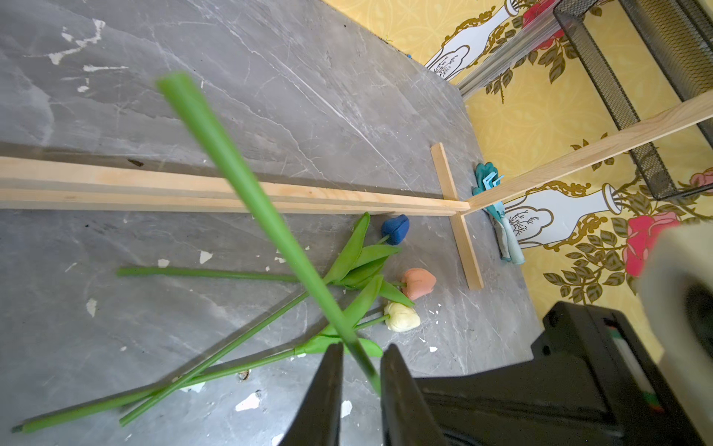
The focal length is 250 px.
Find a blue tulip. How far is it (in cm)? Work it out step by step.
Pixel: (394, 228)
Opposite edges: (382, 235), (409, 226)
Size in pixels = sqrt((409 - 382)^2 + (235 - 226)^2) = 28 px
True size ≈ 3.9 cm
Depth = focal length * true size / size in pixels = 250 * 3.9 / 28 = 34.8 cm
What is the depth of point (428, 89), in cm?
60.8
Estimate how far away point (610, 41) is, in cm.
54.1
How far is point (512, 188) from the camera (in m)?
0.394
